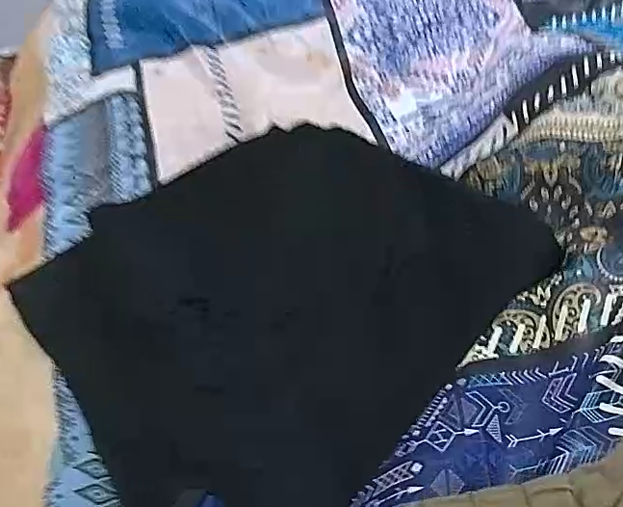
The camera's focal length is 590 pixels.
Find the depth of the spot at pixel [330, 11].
About 0.475 metres.
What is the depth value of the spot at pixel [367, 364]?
About 0.283 metres.
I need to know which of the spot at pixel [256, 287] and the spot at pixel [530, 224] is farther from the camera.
The spot at pixel [256, 287].
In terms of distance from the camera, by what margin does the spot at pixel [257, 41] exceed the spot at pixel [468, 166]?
About 0.100 metres.
